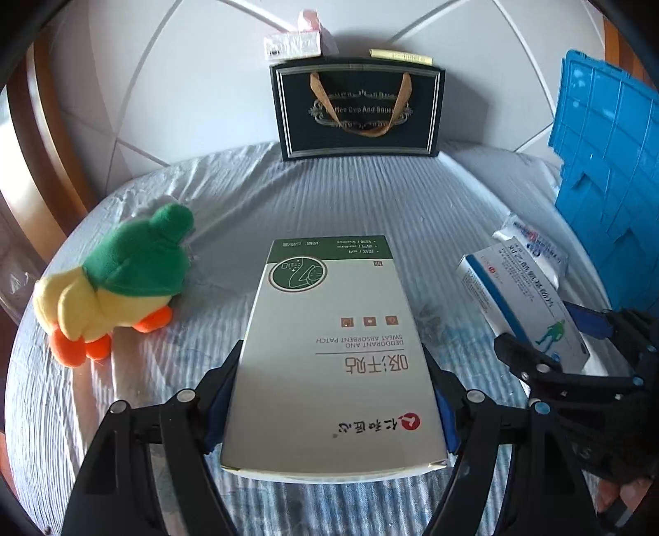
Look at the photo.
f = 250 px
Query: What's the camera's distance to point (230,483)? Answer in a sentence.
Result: Looking through the camera, point (230,483) is about 13.0 centimeters away.
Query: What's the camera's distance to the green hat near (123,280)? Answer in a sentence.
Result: Looking through the camera, the green hat near (123,280) is about 14.5 centimeters away.
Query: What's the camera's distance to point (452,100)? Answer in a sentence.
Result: Looking through the camera, point (452,100) is about 40.8 centimeters away.
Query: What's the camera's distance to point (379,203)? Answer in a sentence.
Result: Looking through the camera, point (379,203) is about 31.4 centimeters away.
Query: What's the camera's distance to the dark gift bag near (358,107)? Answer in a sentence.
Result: Looking through the camera, the dark gift bag near (358,107) is about 33.4 centimeters away.
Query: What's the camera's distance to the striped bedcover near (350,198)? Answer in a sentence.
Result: Looking through the camera, the striped bedcover near (350,198) is about 32.5 centimeters away.
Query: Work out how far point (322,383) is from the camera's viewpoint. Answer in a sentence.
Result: Looking through the camera, point (322,383) is about 8.6 centimeters away.
